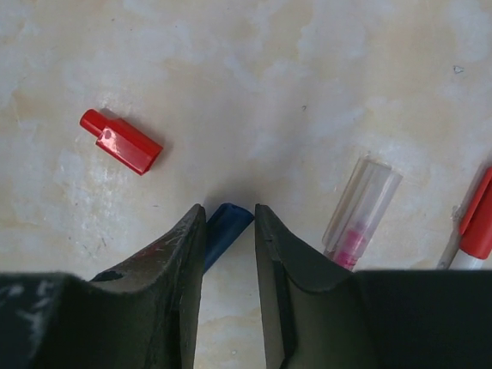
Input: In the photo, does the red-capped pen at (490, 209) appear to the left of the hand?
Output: no
